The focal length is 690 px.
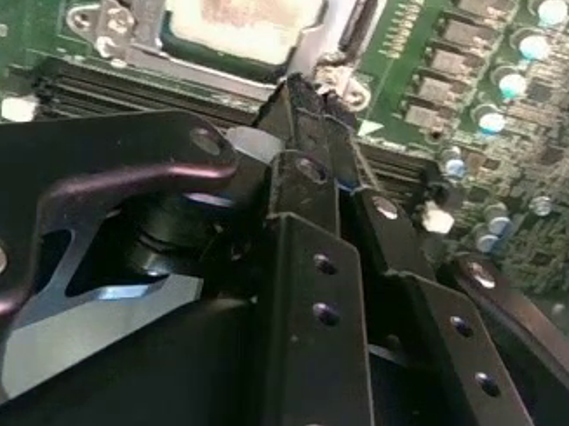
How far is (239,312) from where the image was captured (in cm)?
8.7

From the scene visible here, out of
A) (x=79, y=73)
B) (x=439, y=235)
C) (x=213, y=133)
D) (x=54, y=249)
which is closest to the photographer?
(x=54, y=249)

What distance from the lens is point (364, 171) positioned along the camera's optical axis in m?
0.142

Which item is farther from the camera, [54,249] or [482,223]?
[482,223]

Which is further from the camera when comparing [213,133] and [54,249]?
[213,133]

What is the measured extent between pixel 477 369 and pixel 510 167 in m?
0.177

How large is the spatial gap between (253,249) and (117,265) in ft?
0.071

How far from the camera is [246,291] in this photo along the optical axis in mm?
95

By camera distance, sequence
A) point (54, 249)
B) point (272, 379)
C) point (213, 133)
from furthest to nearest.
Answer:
1. point (213, 133)
2. point (54, 249)
3. point (272, 379)

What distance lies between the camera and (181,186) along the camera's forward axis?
0.103 metres

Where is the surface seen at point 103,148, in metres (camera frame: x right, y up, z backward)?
(-0.025, 0.009, -0.094)

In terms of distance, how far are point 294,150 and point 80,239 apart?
0.045 m

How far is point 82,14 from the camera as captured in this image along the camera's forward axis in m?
0.214

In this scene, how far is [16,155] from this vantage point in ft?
0.276

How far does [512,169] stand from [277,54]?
9.8 cm

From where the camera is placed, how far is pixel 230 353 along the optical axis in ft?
0.264

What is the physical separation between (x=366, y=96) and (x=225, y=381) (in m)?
0.169

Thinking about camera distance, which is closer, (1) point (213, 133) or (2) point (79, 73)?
(1) point (213, 133)

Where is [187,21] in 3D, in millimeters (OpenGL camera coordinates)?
(-30, 59, -208)

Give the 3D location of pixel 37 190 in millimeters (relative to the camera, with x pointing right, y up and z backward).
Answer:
(-29, 3, -81)

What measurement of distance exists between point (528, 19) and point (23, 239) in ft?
0.623

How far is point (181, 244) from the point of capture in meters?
0.109

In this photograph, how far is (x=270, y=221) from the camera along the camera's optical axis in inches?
3.96
